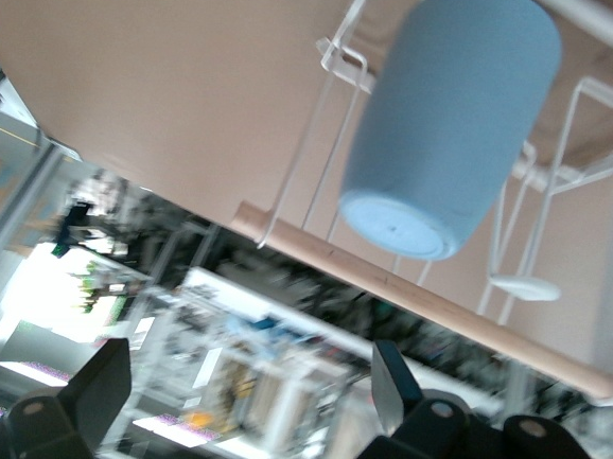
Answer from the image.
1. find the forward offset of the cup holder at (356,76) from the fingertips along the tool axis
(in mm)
179 millimeters
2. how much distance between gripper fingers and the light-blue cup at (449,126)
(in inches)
4.8 inches
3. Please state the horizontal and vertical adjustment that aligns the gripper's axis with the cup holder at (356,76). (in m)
right by 0.074 meters; up by 0.153 meters
